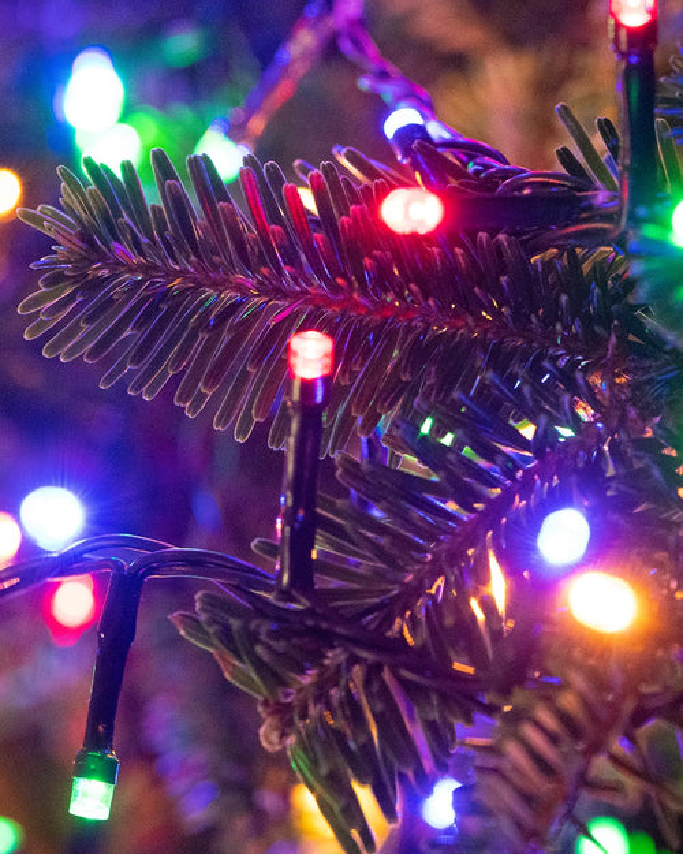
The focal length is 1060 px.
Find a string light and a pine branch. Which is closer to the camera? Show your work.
String light: pixel (303, 458), depth ~ 12.4 cm
Pine branch: pixel (312, 280), depth ~ 15.7 cm
Compare the depths: 12.4 < 15.7
Closer to the camera: string light
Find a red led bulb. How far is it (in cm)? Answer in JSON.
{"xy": [413, 211], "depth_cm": 14.5}
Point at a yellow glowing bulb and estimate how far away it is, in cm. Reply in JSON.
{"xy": [603, 601], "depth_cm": 12.5}
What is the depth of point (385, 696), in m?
0.129
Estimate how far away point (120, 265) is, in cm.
15.7
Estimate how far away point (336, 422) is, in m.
0.158
